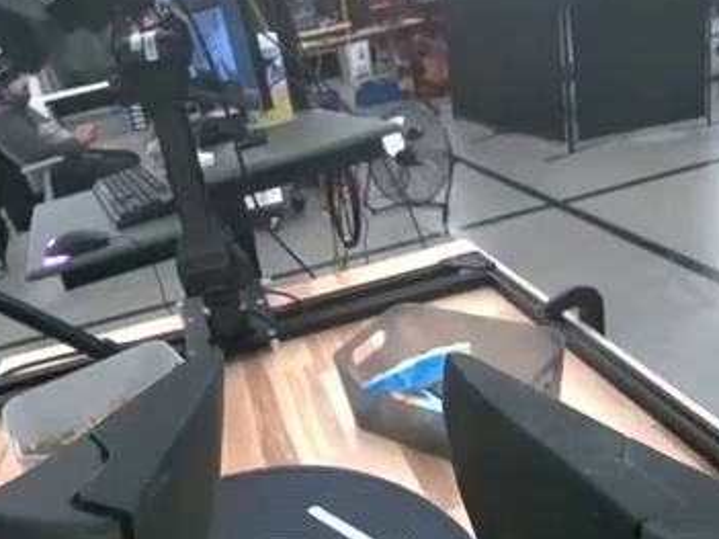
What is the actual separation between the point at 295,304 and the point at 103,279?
0.469 meters

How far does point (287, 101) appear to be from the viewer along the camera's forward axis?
1644mm

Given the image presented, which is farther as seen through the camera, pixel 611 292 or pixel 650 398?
pixel 611 292

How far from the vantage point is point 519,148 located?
4.768m

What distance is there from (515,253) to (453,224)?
1.754ft

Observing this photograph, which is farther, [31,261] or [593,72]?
[593,72]

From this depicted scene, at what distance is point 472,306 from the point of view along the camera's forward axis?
2.988 feet

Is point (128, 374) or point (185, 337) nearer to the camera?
point (128, 374)

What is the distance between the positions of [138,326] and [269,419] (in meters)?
0.381

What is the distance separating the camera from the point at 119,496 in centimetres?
5.9

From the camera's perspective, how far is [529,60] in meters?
4.586

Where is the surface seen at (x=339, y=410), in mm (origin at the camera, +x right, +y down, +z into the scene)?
(-25, 155, 734)

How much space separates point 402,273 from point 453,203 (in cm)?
303.6

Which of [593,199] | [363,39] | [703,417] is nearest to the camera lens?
[703,417]

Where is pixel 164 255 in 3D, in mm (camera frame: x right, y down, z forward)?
(-373, -28, 1236)

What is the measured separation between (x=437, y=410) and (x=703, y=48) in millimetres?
4553

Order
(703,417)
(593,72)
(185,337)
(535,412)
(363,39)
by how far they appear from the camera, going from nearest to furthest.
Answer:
(535,412) < (703,417) < (185,337) < (593,72) < (363,39)

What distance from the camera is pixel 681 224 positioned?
318.4cm

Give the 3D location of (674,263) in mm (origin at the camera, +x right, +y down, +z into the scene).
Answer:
(1258, -26, 2863)

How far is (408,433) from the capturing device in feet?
2.156

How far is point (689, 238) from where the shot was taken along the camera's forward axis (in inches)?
119.71

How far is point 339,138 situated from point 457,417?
1302 mm

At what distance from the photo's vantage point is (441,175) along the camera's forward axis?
3.992 metres
